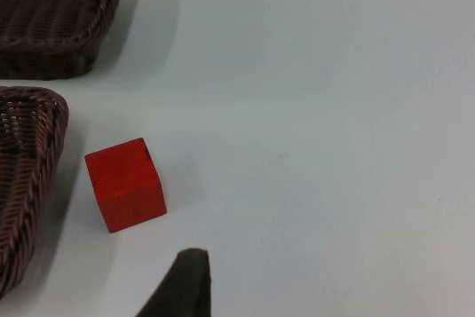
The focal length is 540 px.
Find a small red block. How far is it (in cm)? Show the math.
Location: (122, 172)
Edge pixels: (113, 146), (139, 223)
Span in pixels = sqrt((139 - 113)^2 + (223 - 146)^2) = 81 px
Actual span: about 6.6 cm
Distance from the camera = focal length * actual span / span in pixels = 540 * 6.6 / 81 = 44.0 cm
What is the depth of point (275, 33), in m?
0.594
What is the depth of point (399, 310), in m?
0.390
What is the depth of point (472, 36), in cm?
57.7
